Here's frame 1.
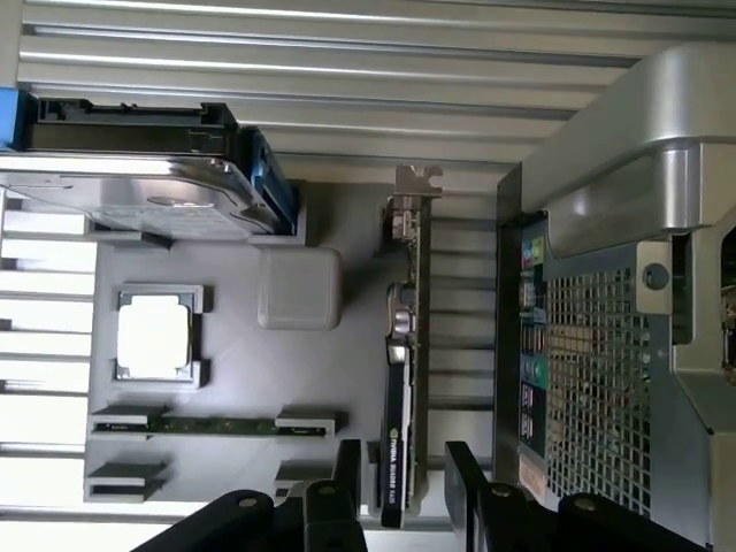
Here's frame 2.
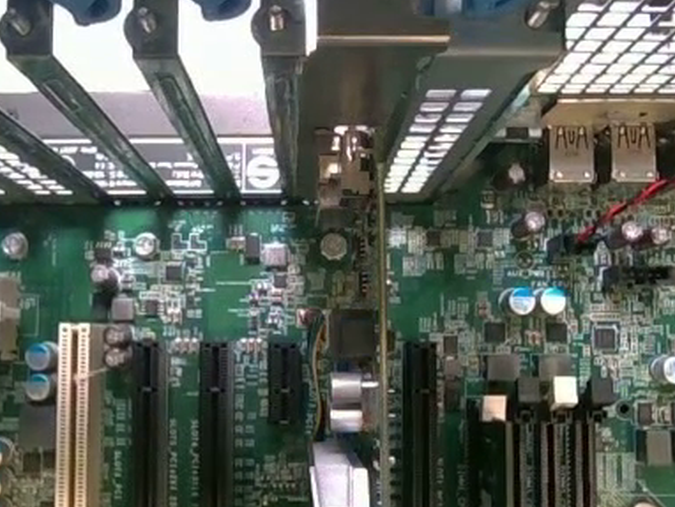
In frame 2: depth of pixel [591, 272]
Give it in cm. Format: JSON {"result_cm": 22.0}
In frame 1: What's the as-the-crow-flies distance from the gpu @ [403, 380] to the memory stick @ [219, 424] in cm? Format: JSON {"result_cm": 12.8}
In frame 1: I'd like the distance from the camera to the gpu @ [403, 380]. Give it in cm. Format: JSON {"result_cm": 21.7}
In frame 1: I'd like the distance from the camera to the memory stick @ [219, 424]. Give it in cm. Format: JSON {"result_cm": 27.5}
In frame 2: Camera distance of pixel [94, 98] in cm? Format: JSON {"result_cm": 13.2}
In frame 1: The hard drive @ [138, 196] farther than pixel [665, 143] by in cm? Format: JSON {"result_cm": 3.7}
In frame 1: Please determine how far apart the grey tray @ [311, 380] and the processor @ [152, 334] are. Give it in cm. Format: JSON {"result_cm": 10.2}
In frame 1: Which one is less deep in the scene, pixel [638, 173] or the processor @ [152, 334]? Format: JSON {"result": "pixel [638, 173]"}
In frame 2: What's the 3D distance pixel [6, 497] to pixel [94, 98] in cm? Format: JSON {"result_cm": 13.5}
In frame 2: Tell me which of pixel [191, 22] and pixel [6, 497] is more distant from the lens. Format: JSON {"result": "pixel [6, 497]"}
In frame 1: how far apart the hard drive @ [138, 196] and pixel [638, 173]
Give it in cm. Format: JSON {"result_cm": 18.7}
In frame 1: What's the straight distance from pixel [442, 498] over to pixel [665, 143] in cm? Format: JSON {"result_cm": 24.7}
